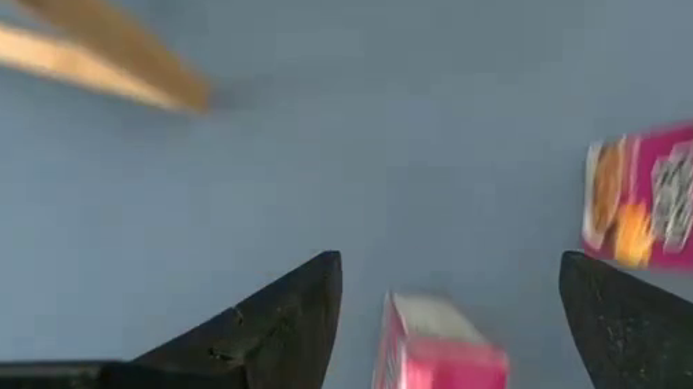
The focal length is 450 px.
In the gripper frame, the vertical correction needed to align with the pink box near <443, 381> is 7.0 cm down.
